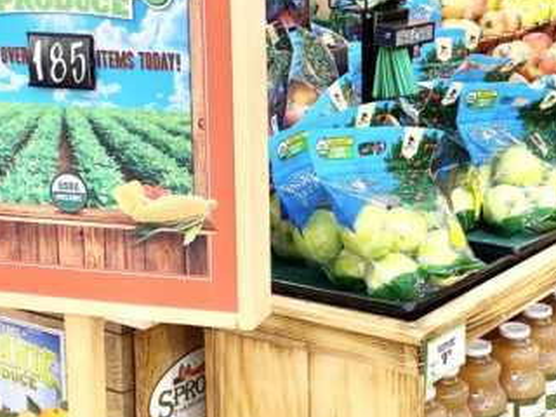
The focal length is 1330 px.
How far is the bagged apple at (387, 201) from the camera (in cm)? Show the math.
Opposite edges: (362, 123), (418, 300)
True span ≈ 28.0 cm
Span in the image = sqrt((418 - 362)^2 + (300 - 123)^2) = 186 px
Depth = focal length * true span / span in the image = 1330 * 28.0 / 186 = 200.2 cm
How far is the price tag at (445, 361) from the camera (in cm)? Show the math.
Opposite edges: (464, 324), (428, 390)
True span ≈ 10.7 cm
Span in the image = sqrt((464 - 428)^2 + (390 - 324)^2) = 75 px
Depth = focal length * true span / span in the image = 1330 * 10.7 / 75 = 189.7 cm
